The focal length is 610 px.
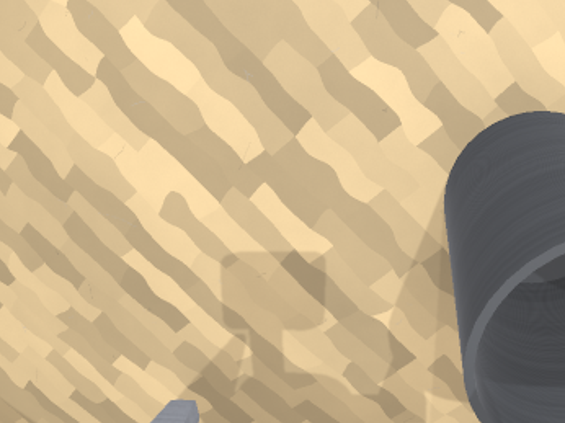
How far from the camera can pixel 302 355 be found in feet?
1.00

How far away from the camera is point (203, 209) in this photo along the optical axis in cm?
28.2

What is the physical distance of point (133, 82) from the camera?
264 millimetres

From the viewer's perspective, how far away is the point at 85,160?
284 mm

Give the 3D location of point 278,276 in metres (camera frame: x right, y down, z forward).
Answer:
(-0.002, 0.031, 0.290)

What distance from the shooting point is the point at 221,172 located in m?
0.27

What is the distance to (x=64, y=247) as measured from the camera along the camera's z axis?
0.31m

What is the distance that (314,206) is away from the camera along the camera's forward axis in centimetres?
27.1

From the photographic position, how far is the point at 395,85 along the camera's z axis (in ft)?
0.80

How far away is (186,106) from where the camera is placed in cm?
26.4
